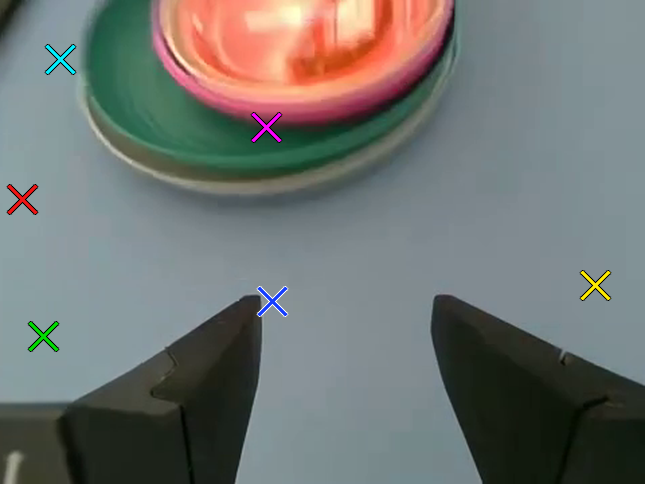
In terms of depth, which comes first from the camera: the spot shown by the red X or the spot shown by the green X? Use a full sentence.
For the spot shown by the red X versus the spot shown by the green X, closer to the camera is the spot shown by the green X.
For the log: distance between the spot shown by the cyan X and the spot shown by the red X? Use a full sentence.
The spot shown by the cyan X and the spot shown by the red X are 13.7 cm apart.
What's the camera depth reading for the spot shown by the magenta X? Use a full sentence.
The spot shown by the magenta X lies at roughly 28.0 cm from the camera.
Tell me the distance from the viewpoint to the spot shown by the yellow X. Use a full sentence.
The image puts the spot shown by the yellow X at a depth of 23.2 cm.
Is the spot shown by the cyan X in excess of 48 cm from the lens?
No
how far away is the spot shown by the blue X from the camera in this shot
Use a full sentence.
Measured from the camera, the spot shown by the blue X is 24.6 cm away.
